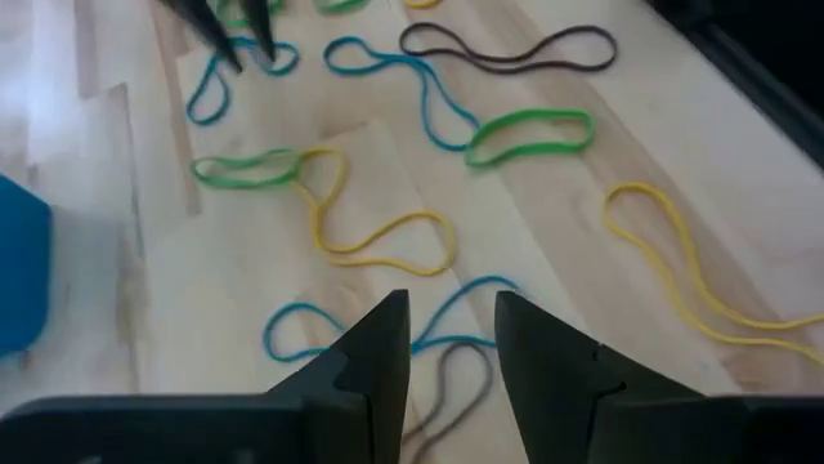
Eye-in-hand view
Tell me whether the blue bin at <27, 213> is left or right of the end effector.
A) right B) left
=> B
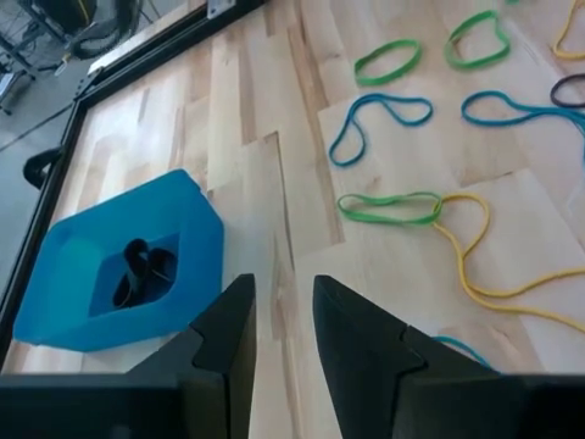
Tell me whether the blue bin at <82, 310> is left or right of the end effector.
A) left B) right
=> A
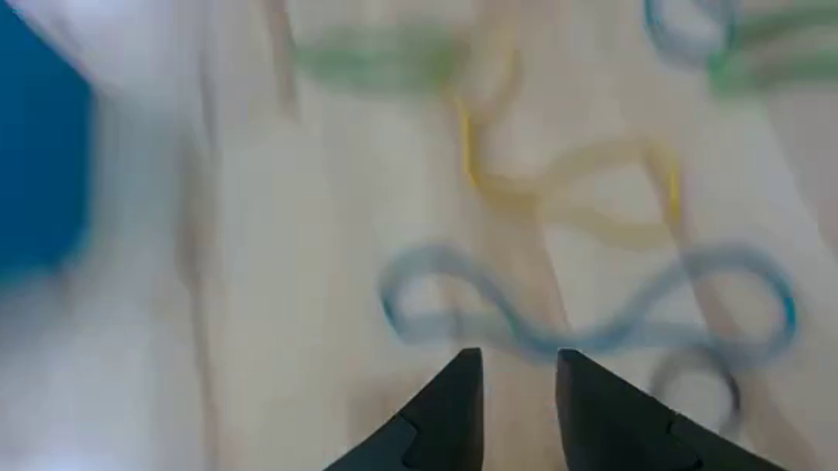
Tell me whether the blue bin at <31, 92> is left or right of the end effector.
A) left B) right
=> A
